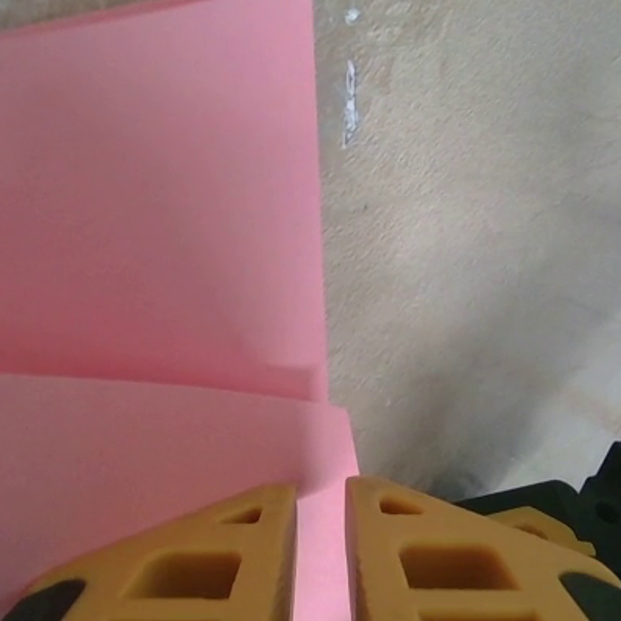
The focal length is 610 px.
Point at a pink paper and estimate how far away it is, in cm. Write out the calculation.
Location: (82, 198)
Opposite edges: (59, 22), (71, 375)
Span in the image = √((71 − 59)² + (375 − 22)²) = 353 px
True span ≈ 3.7 cm
Distance = focal length × true span / span in the image = 610 × 3.7 / 353 = 6.4 cm
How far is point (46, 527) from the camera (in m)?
0.065
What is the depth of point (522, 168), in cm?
13.7
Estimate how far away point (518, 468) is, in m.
0.226
